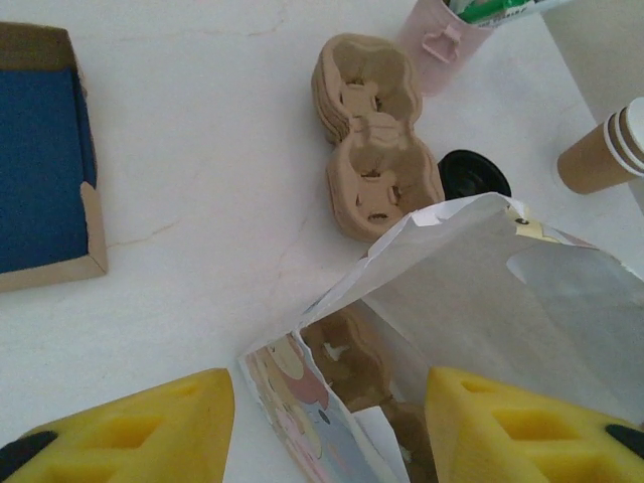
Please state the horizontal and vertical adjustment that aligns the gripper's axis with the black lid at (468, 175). Right by 16.6 cm, down by 5.9 cm.
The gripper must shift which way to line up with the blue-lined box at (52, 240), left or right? Left.
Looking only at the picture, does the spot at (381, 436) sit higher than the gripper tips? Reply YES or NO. NO.
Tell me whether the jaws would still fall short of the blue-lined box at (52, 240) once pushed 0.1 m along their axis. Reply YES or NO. YES.
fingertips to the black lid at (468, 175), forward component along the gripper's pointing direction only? 38.0 cm.
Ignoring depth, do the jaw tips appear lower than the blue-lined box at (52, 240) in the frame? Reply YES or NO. YES.
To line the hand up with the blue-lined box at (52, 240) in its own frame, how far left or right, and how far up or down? Left by 22.7 cm, down by 6.9 cm.
